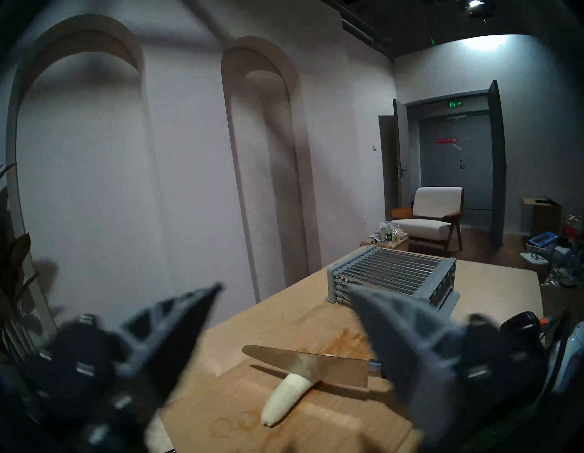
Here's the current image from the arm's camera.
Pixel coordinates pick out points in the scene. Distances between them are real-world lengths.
Q1. Determine the distance from the spot at pixel column 456, row 60 to the spot at pixel column 165, row 294.
A1. 4.82 m.

Q2. I want the depth gap: how far behind the spot at pixel column 209, row 425 is the spot at pixel column 110, row 165?
A2. 0.93 m.

Q3. dist the spot at pixel column 275, row 198 to the spot at pixel column 392, row 61?
A3. 3.74 m.

Q4. Estimate the real-world distance between the spot at pixel column 209, row 425 and the spot at pixel column 110, row 165.
A4. 1.45 m.

Q5. Tell me how far into the scene the spot at pixel column 456, row 60 sits, measured from the camera.
A5. 2.76 m.

Q6. Along the viewing direction, how far away is the spot at pixel column 392, row 61?
A6. 3.58 m.

Q7. Please report the distance between the lens and the spot at pixel column 275, row 198.
A7. 2.02 m.

Q8. How far off is the spot at pixel column 423, row 118 from whoever took this picture?
A8. 5.00 m.

